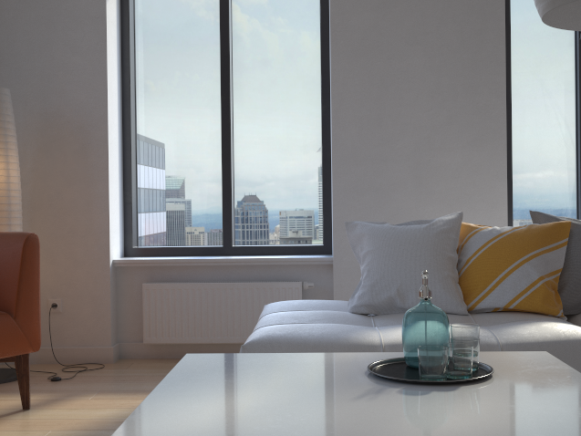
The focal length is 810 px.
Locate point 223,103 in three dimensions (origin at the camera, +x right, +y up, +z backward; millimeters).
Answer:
(-414, 712, -5027)

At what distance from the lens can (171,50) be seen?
516 centimetres

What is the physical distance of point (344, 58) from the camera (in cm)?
466

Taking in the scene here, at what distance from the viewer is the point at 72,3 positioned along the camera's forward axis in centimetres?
471

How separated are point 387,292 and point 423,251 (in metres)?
0.24

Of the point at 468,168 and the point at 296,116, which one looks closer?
the point at 468,168

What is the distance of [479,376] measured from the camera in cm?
208

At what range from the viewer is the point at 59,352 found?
4719mm

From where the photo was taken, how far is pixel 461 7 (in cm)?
463

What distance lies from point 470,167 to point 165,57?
6.70 ft

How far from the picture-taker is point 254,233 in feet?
16.9

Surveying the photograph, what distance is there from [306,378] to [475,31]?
3107 millimetres

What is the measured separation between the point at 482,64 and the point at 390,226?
1.50m

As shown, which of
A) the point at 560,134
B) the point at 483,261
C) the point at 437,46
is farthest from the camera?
the point at 560,134

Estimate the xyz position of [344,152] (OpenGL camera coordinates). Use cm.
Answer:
(31, 38, -466)

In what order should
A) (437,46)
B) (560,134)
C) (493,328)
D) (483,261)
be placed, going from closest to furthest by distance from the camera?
(493,328)
(483,261)
(437,46)
(560,134)

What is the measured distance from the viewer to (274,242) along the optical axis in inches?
203

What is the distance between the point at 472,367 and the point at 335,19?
2958 millimetres

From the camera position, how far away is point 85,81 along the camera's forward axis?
15.5ft

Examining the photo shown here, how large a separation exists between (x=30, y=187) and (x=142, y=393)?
5.04 ft

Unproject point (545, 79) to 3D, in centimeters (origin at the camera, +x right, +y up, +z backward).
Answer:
(160, 87, -508)

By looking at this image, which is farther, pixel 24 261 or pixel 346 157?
pixel 346 157

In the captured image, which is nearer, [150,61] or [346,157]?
[346,157]
